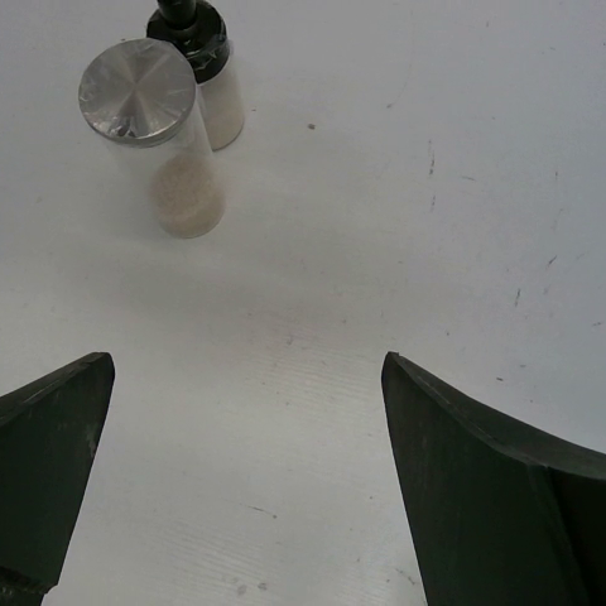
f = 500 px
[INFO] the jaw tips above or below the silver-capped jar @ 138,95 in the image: below
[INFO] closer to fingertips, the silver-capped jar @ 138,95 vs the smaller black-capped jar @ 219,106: the silver-capped jar
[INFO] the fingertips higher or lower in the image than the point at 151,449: higher
